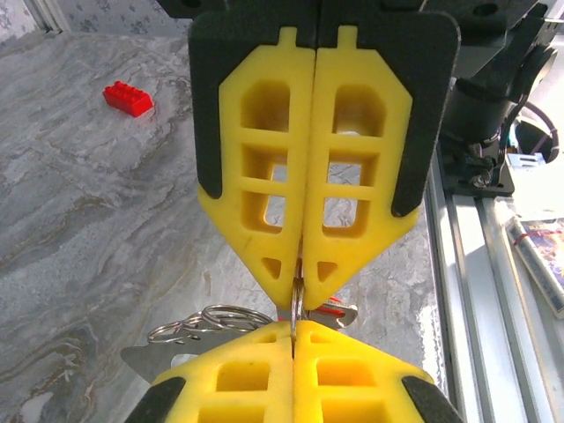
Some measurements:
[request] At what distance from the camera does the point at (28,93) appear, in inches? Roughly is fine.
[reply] 20 inches.
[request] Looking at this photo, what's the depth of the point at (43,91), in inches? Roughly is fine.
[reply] 20 inches.
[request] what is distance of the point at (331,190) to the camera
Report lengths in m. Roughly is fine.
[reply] 0.08 metres.
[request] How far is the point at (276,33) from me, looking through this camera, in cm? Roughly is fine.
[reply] 7 centimetres.
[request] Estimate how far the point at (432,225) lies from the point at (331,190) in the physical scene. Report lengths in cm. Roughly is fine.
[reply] 30 centimetres.
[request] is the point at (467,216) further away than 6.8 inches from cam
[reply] Yes.
